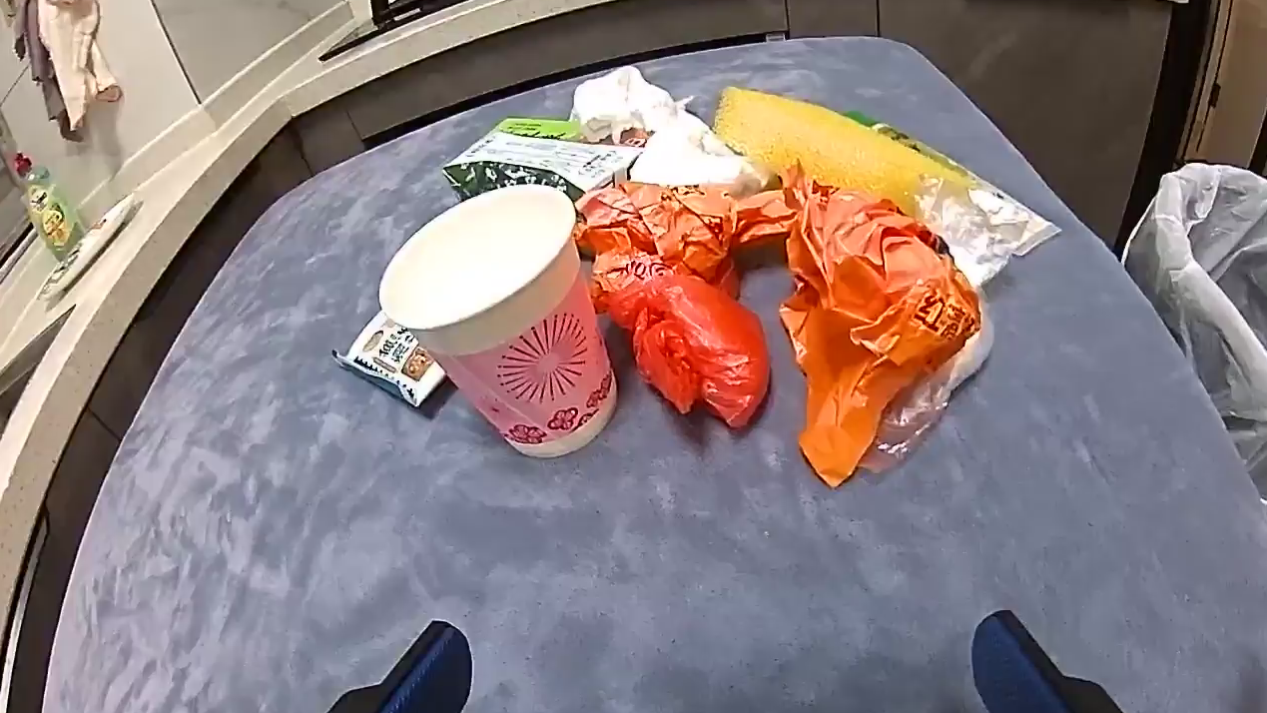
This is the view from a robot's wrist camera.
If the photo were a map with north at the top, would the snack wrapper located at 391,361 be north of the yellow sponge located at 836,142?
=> no
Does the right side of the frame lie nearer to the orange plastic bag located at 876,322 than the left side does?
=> yes
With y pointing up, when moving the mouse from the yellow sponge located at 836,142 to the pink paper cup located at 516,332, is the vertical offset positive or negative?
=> negative
